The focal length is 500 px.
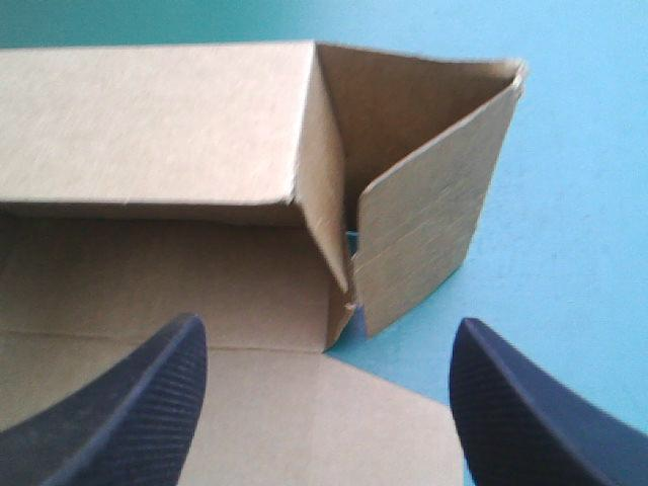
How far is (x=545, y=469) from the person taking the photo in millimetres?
75

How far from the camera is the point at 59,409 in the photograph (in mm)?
78

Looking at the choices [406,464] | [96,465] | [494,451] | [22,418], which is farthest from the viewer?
[22,418]

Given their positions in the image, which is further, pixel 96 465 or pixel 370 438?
pixel 370 438

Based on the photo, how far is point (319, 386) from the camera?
0.336m

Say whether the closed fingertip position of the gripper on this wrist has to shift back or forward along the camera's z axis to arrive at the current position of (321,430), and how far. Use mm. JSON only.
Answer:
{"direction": "forward", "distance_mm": 202}

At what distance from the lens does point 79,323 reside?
1.256 ft

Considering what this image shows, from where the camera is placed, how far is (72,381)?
0.366m

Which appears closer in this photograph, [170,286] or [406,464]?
[406,464]

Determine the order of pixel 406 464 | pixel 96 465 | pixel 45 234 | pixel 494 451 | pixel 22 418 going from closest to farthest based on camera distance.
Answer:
pixel 96 465
pixel 494 451
pixel 406 464
pixel 22 418
pixel 45 234

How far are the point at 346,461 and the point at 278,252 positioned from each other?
15.1 cm

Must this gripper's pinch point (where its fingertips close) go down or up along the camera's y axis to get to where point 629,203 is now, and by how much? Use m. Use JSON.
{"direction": "up", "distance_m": 0.043}

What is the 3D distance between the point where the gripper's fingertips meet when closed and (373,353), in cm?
22.3

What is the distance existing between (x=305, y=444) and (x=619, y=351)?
0.202 meters

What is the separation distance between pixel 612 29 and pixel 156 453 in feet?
1.429

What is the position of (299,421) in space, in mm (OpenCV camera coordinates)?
(-15, 132, 329)

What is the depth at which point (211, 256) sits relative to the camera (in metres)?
0.391

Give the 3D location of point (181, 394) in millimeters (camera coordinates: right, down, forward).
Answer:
(-29, 36, 103)

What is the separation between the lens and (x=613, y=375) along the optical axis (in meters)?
0.301

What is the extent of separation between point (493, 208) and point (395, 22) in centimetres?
18.9

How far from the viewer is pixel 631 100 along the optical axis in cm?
36.3

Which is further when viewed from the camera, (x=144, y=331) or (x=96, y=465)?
(x=144, y=331)

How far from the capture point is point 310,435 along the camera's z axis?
32.4cm

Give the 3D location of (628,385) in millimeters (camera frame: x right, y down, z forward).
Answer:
(180, 98, 298)

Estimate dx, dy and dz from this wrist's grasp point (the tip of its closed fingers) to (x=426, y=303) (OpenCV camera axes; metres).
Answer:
(0.069, 0.024, 0.215)

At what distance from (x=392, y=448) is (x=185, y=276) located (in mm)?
193

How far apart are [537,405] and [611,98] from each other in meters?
0.355
